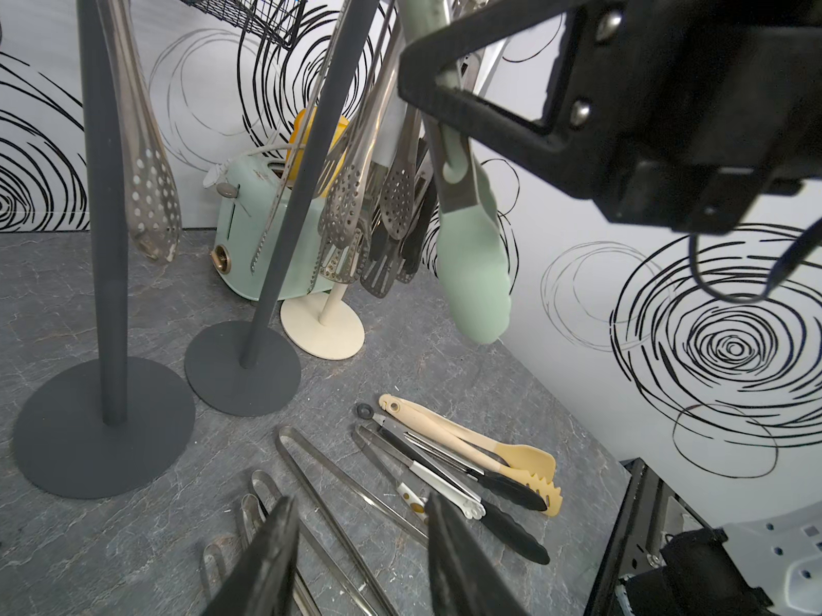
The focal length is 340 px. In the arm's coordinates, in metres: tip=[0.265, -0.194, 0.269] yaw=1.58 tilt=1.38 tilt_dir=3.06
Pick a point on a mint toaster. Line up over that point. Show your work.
Mint toaster: at (244, 232)
Spot straight below the gripper: below the image
Error right in the image ~ -0.092 m
Error up in the image ~ 0.362 m
Image right, in the arm's axes = (cos(yaw), sin(yaw)) = (cos(1.58), sin(1.58)) = (-0.009, 1.000)
Image up, in the arm's axes = (-sin(yaw), cos(yaw)) = (-1.000, -0.009)
Move = error right * image right + error up * image up = -0.092 * (-0.009, 1.000) + 0.362 * (-1.000, -0.009) = (-0.361, -0.095) m
Target = tip + move = (0.265, -0.194) + (-0.361, -0.095) = (-0.096, -0.289) m
Distance to move = sqrt((-0.361)**2 + (-0.095)**2) = 0.373 m
Lined up to begin with (within 0.02 m)? 0.373 >= 0.02, so no
